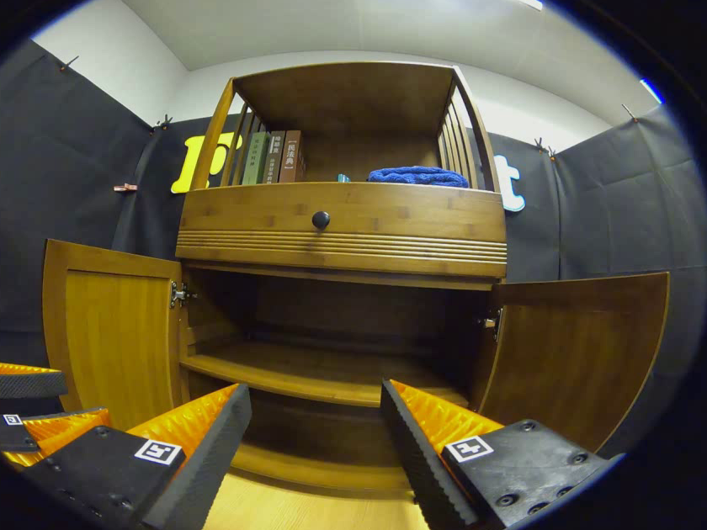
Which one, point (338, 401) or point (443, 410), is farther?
point (338, 401)

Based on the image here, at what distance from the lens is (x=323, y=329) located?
2.470 ft

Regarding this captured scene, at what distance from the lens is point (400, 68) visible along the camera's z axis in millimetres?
491

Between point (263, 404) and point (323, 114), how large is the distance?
1069 mm

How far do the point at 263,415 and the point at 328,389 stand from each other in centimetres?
44.1

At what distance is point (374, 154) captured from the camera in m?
0.824

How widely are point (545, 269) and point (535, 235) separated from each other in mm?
165

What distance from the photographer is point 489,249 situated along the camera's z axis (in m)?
0.366

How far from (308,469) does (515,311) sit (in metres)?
0.569

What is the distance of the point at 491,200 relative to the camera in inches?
14.98

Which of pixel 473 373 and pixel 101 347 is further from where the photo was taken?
pixel 473 373

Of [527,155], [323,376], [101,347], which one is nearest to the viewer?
[101,347]

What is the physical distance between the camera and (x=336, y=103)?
0.649 meters

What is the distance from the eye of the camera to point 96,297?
0.217m

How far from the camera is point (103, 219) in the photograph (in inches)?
25.34

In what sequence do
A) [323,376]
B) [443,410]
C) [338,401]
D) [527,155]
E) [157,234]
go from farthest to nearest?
[527,155], [157,234], [323,376], [338,401], [443,410]

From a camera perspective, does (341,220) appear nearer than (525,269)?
Yes

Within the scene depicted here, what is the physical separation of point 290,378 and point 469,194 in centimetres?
47.0

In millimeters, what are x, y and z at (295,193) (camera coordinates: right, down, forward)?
(-88, -128, 402)

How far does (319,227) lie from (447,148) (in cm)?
55.7

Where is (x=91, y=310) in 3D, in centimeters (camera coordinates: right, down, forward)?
(-31.4, 6.4, 20.7)

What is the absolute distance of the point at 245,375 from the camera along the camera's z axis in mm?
416

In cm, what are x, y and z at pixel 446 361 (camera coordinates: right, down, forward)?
(24.3, 27.2, 61.9)
